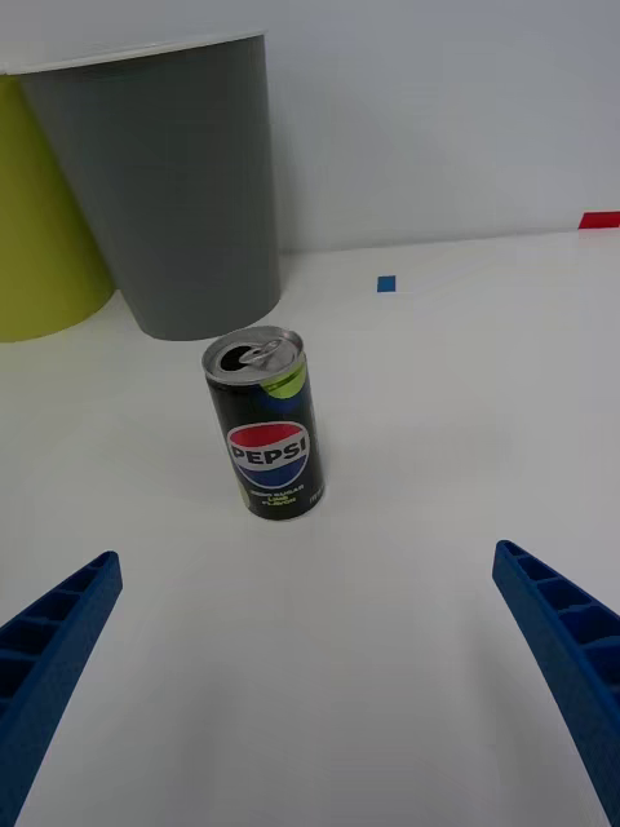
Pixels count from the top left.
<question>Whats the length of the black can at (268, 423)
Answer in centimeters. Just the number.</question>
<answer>11.2</answer>
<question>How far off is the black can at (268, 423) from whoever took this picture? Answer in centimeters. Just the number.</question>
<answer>25.1</answer>
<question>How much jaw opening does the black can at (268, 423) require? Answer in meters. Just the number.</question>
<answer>0.048</answer>
